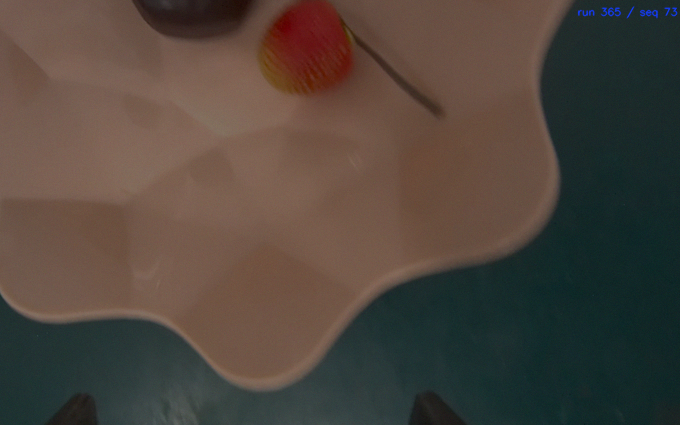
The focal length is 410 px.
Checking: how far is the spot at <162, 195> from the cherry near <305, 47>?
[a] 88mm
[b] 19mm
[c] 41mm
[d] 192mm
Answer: [a]
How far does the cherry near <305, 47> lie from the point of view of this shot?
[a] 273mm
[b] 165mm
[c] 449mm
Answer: [b]
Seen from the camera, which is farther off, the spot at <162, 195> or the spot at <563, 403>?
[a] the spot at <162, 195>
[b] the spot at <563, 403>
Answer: [b]
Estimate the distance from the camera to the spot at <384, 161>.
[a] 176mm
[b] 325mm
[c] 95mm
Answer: [a]
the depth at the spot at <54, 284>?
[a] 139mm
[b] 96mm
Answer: [a]
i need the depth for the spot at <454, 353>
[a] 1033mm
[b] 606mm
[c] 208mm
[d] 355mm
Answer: [c]
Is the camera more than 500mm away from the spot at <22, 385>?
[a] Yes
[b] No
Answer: [b]
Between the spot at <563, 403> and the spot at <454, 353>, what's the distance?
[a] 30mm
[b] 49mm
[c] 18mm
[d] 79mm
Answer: [b]
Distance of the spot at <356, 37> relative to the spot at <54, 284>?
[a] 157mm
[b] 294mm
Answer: [a]
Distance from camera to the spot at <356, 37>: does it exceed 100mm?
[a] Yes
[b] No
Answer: [a]
